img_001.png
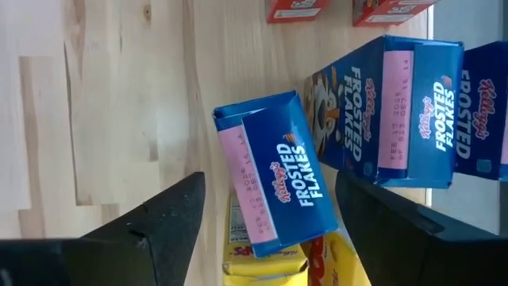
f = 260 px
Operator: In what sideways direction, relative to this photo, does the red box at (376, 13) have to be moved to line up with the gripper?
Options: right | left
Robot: left
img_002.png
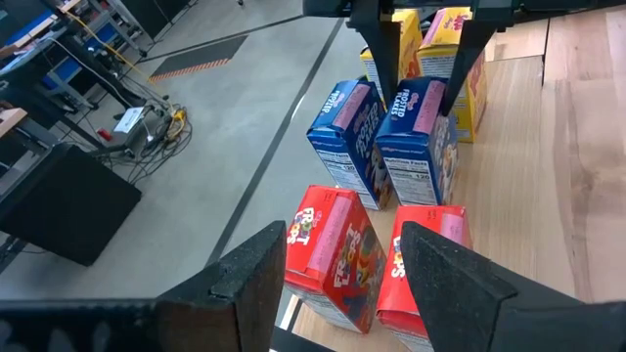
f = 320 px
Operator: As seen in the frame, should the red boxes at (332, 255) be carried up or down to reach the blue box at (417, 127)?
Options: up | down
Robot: up
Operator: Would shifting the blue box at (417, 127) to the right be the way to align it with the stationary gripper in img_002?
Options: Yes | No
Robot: No
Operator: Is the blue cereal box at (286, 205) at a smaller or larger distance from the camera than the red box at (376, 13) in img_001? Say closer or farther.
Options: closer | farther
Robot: closer
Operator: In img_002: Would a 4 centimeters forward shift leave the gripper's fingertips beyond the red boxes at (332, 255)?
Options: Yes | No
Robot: No
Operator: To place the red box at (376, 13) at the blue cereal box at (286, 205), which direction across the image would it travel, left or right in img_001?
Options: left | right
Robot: left
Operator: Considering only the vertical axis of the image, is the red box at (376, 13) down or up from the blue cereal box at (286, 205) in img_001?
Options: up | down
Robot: up
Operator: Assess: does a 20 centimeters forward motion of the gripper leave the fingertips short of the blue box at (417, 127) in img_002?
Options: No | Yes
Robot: No
